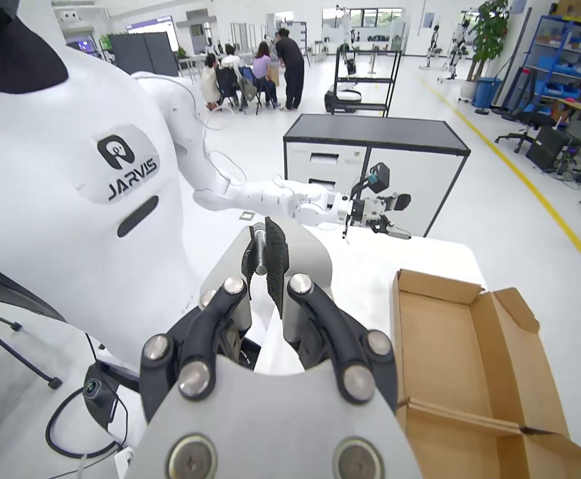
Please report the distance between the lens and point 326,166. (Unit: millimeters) 1017 mm
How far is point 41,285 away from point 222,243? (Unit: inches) 60.0 in
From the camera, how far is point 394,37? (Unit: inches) 195.2 in
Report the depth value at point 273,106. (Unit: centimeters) 442.6 cm
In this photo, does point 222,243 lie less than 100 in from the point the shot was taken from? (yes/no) yes
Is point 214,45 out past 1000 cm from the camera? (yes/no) no
